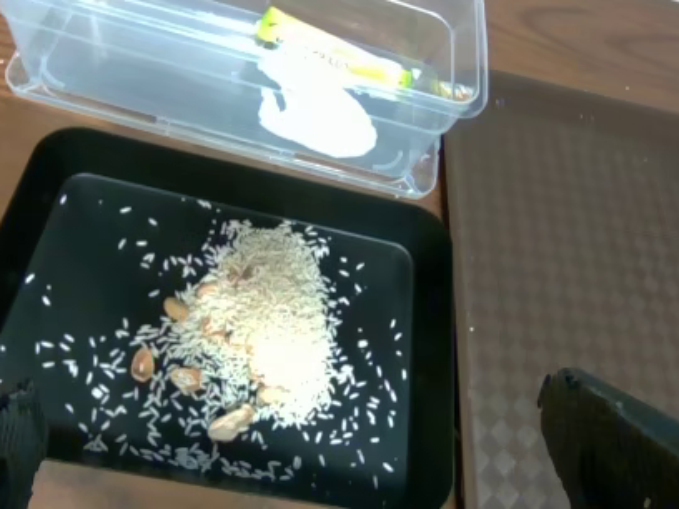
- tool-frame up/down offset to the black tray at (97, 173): down by 6.7 cm
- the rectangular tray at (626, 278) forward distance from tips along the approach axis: 28.3 cm
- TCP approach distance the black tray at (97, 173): 27.0 cm
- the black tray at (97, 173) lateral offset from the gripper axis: left by 13.0 cm
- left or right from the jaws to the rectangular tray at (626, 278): right
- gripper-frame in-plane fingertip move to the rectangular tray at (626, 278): right by 26.5 cm, down by 16.0 cm
